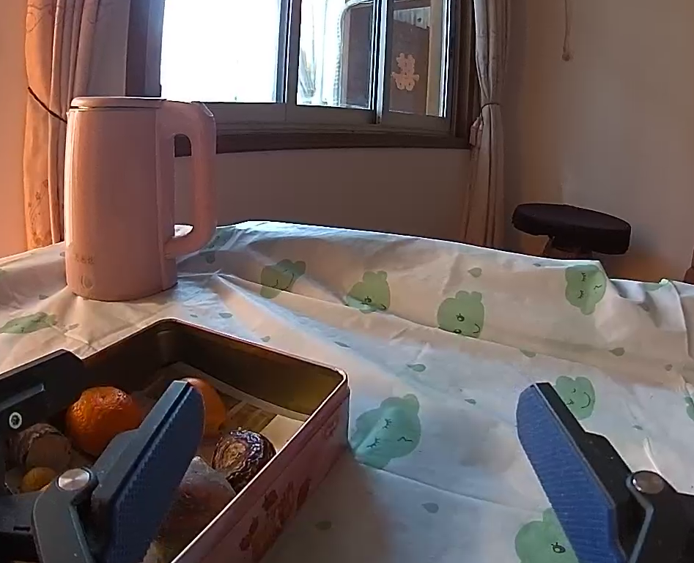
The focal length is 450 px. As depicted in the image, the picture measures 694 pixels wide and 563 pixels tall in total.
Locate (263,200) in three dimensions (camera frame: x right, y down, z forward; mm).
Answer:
(-277, -268, 1458)

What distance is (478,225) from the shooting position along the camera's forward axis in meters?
2.337

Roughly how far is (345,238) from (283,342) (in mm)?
157

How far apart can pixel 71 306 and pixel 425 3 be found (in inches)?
89.76

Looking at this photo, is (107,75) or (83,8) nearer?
(83,8)

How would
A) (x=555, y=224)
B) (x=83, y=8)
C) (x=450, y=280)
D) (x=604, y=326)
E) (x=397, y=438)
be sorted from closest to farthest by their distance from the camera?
1. (x=397, y=438)
2. (x=604, y=326)
3. (x=450, y=280)
4. (x=83, y=8)
5. (x=555, y=224)

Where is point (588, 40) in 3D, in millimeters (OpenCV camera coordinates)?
(1328, -1321, 1962)

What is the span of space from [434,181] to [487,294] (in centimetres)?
183.3

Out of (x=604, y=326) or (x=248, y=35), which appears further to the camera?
(x=248, y=35)

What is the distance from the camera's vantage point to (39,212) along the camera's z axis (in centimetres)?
86.3

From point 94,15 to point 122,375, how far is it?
37.34 inches

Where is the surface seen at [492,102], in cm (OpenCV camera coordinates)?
(76.4, -94.3, 215.3)

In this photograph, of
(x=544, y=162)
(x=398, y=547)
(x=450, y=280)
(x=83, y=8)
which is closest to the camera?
(x=398, y=547)

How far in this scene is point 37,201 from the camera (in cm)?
85.5

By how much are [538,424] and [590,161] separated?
8.290ft

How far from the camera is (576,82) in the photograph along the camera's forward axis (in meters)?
2.084

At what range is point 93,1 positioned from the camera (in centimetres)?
76.5

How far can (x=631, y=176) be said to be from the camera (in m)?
2.011

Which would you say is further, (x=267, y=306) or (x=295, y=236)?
(x=295, y=236)

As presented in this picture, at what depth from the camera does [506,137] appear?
7.881 ft

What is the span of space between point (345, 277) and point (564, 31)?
2436mm

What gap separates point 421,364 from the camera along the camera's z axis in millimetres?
351

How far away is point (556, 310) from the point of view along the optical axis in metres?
0.381
